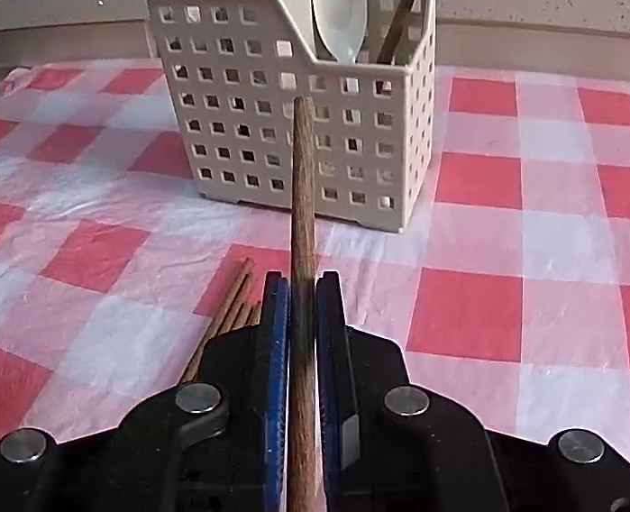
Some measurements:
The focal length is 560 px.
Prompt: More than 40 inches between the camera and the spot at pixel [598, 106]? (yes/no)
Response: No

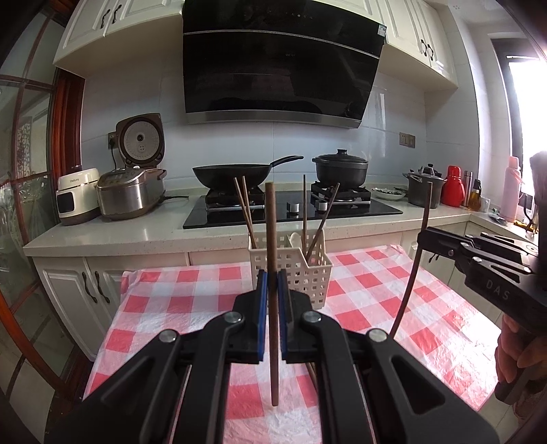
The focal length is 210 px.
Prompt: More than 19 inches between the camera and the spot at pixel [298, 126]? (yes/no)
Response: Yes

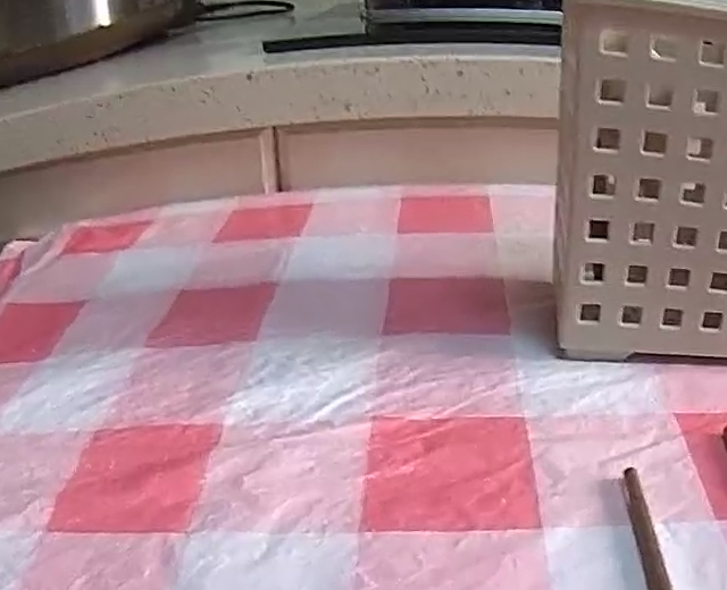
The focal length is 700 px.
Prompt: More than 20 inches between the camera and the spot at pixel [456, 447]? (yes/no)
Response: No

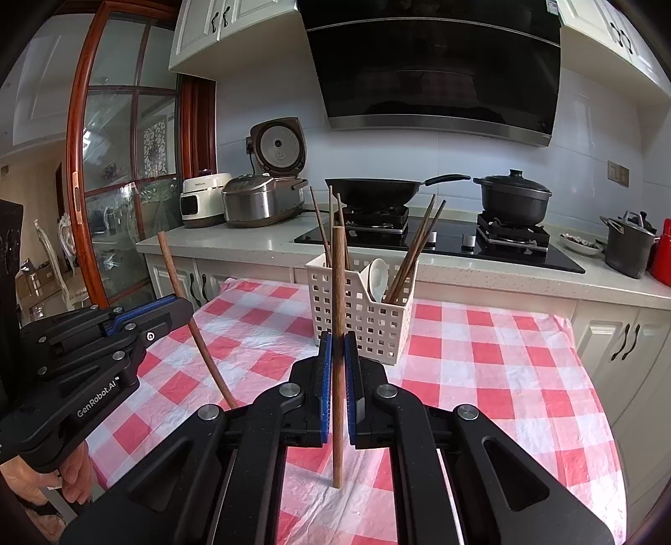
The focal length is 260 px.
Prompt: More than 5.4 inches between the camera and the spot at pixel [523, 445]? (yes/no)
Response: Yes

